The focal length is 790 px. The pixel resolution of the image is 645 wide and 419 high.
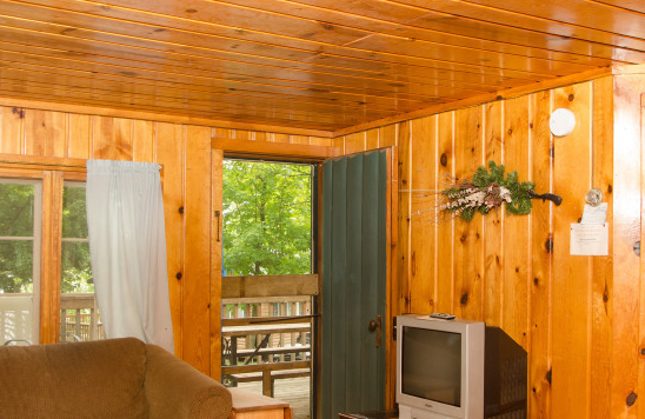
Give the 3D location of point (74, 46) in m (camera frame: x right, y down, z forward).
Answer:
(-0.99, -0.65, 3.19)

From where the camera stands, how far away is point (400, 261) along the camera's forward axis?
469cm

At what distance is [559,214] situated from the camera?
367cm

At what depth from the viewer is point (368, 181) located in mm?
4699

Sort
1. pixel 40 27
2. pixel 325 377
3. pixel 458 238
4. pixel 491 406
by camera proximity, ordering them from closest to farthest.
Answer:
pixel 40 27 → pixel 491 406 → pixel 458 238 → pixel 325 377

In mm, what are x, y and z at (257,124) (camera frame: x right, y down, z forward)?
(-409, -535, 4993)

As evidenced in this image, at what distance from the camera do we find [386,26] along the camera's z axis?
2876 millimetres

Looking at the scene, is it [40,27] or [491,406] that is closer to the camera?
[40,27]

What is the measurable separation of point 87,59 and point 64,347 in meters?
1.58

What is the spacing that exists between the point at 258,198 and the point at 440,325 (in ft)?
19.5

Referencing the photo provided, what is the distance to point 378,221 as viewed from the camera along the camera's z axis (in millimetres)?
4601

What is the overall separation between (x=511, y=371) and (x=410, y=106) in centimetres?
158

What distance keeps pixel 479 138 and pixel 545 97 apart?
0.46 metres

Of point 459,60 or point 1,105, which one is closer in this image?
point 459,60

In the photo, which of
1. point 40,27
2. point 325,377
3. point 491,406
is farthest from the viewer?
point 325,377

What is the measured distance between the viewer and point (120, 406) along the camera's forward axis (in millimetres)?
4045

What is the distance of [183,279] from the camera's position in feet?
15.4

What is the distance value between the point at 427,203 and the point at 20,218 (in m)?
2.28

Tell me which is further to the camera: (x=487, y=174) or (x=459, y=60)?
(x=487, y=174)

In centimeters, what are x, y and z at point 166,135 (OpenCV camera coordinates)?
(-92, -43, 472)

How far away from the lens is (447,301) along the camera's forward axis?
431 cm

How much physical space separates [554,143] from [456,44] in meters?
0.91

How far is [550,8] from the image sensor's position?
2648 mm
